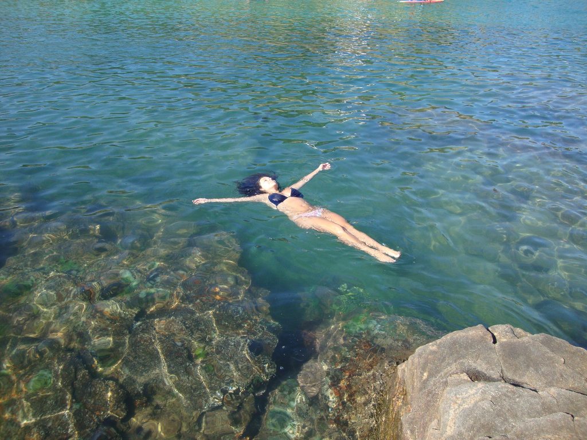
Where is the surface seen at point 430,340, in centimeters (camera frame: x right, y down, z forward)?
(165, 145, 488)

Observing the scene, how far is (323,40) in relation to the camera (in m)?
23.4

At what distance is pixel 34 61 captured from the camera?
56.5 ft

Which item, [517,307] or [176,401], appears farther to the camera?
[517,307]

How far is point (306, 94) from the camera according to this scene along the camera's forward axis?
14.5m

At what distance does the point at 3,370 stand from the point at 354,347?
4.17 meters

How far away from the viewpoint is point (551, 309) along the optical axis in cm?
573

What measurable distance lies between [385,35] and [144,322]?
24.7 metres

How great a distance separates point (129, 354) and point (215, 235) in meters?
2.73

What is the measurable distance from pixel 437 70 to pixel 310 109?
311 inches

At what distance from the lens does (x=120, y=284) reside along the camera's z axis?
6168 mm

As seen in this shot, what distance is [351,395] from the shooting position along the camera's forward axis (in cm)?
450

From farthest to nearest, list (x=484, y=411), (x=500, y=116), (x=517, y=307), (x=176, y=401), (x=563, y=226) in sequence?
(x=500, y=116) → (x=563, y=226) → (x=517, y=307) → (x=176, y=401) → (x=484, y=411)

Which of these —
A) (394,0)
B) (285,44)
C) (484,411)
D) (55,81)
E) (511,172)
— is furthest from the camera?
(394,0)

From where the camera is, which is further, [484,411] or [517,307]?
[517,307]

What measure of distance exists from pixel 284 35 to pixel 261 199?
19.5 meters

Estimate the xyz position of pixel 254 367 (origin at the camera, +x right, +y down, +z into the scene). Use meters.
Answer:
(-0.48, 1.80, 4.94)

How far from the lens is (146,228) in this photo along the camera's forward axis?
7527 mm

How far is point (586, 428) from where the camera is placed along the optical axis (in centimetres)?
271

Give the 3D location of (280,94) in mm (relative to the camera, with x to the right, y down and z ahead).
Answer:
(-458, -4451, 14406)

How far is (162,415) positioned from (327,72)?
15624 mm

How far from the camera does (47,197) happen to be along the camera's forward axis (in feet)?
27.4
